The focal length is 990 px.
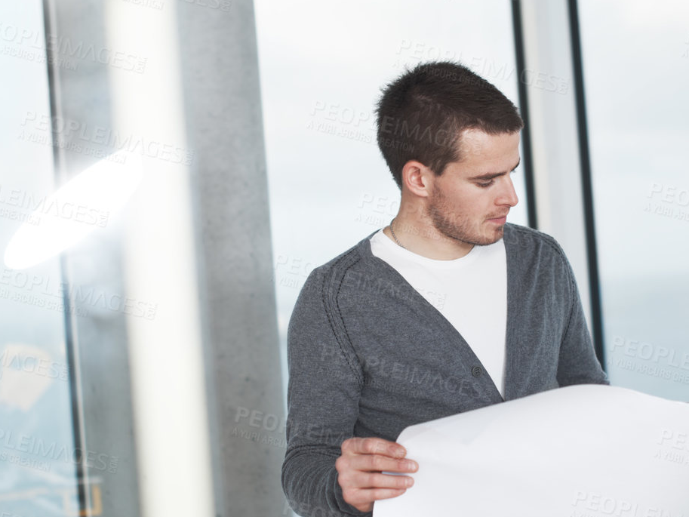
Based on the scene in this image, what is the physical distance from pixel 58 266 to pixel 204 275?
13.9 inches

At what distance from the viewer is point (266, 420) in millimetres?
2486

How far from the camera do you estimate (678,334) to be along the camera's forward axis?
2.60 meters

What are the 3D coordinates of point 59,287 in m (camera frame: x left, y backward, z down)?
(0.70, -2.42, 0.07)

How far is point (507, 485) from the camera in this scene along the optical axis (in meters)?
1.25

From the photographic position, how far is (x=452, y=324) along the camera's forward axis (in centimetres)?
149

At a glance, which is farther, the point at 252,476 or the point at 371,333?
the point at 252,476

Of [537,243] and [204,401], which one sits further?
[204,401]

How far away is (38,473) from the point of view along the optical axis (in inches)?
94.5

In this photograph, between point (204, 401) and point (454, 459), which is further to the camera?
point (204, 401)

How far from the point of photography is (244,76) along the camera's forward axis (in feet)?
8.24

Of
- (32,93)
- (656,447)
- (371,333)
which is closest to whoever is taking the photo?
(656,447)

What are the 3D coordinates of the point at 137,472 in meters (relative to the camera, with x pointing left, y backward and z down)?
(0.51, -2.44, 0.53)

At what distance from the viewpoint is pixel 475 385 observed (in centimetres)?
145

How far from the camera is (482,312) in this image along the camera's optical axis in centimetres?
153

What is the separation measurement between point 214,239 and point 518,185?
3.13 ft

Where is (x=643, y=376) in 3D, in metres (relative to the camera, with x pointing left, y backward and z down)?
(-0.82, -2.67, 0.32)

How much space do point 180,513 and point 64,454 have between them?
0.32 metres

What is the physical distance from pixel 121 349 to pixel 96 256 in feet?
0.77

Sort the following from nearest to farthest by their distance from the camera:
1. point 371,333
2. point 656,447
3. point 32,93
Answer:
point 656,447 < point 371,333 < point 32,93

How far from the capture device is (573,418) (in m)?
1.23

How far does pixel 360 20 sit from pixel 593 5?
2.14 feet

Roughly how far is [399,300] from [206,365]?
1084mm
